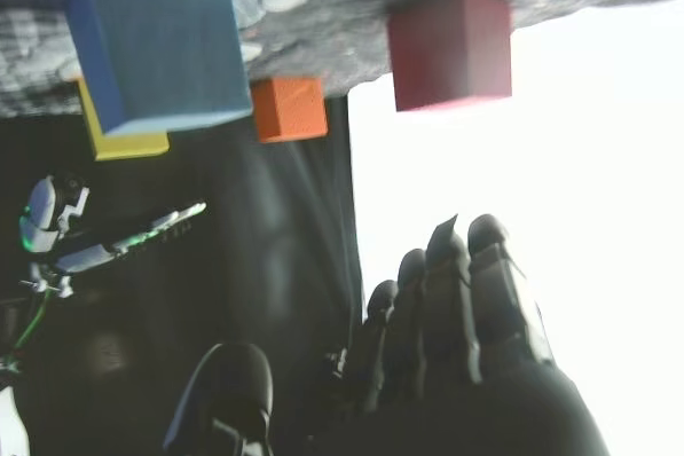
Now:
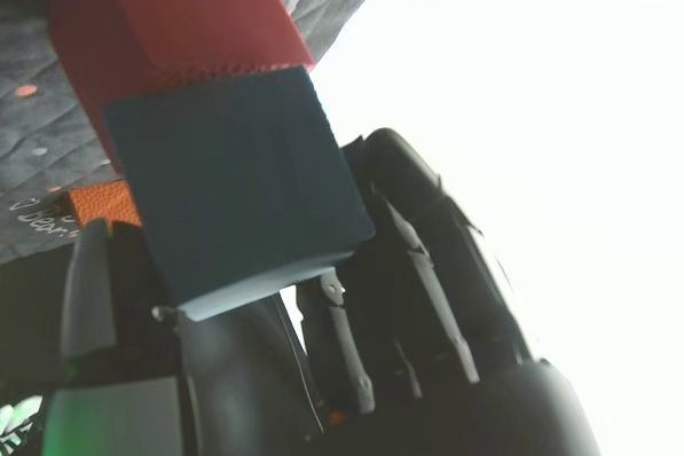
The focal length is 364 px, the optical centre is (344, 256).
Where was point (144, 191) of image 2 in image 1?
moved
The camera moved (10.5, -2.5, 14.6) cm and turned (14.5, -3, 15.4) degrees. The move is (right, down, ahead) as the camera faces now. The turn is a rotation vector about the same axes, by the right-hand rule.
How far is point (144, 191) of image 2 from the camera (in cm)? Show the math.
Same point in image 1: it moved, so can't triangulate
Depth by eye: about 9.4 cm
